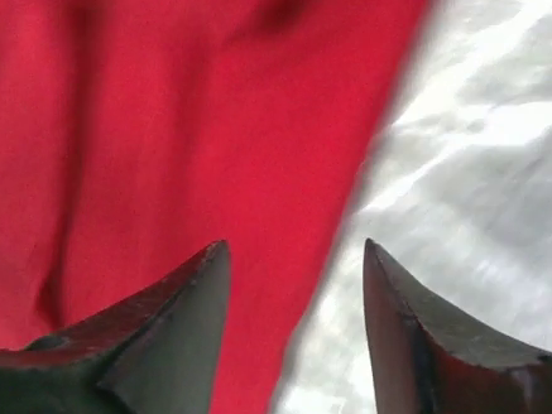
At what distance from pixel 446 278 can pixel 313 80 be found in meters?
0.10

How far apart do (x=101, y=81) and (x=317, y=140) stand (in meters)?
0.11

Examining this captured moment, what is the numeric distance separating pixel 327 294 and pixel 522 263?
87mm

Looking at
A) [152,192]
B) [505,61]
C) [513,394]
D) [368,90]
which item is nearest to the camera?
[513,394]

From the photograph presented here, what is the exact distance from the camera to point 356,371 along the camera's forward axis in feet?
0.79

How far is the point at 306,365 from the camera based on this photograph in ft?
0.84

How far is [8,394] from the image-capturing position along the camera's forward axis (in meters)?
0.05

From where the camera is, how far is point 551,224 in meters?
0.17

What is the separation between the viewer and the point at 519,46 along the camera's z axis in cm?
15.2

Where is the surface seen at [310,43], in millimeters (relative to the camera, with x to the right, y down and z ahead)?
(13, -60, 179)

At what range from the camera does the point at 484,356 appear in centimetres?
6.7

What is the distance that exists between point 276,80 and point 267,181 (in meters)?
0.04

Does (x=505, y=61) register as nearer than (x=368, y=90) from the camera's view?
Yes

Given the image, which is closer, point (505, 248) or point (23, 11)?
point (505, 248)

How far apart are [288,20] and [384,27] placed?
3.5cm

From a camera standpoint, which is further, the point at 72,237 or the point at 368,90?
the point at 72,237

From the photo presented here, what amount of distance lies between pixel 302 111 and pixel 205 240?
0.09 metres

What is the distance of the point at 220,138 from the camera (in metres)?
0.21

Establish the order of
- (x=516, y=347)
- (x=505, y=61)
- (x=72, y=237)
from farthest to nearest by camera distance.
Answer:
(x=72, y=237)
(x=505, y=61)
(x=516, y=347)

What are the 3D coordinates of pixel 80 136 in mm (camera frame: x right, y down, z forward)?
(-99, -36, 257)

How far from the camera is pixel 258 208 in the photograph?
0.22 m

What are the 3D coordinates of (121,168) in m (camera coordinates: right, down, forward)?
(-0.076, -0.019, 0.252)

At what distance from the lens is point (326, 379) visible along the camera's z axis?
0.25m
